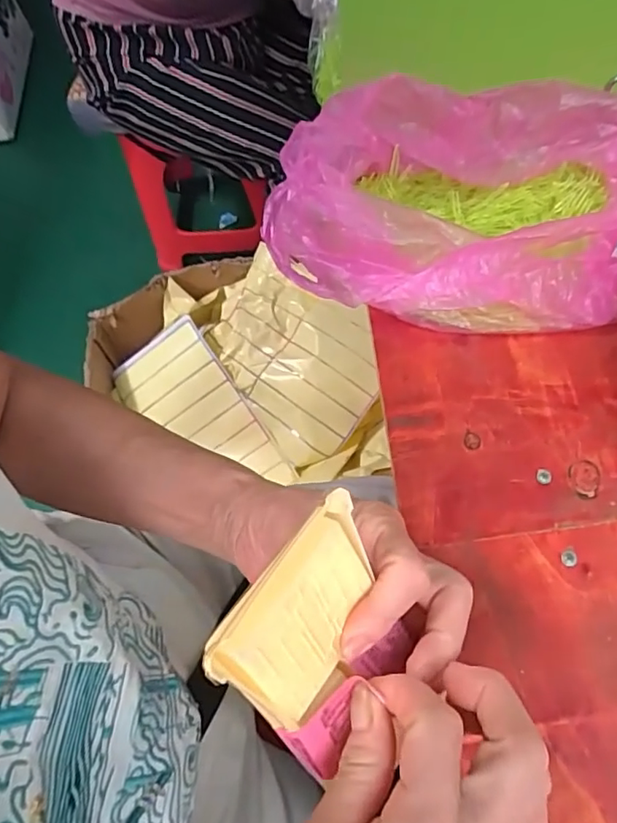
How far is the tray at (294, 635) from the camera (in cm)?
21.7
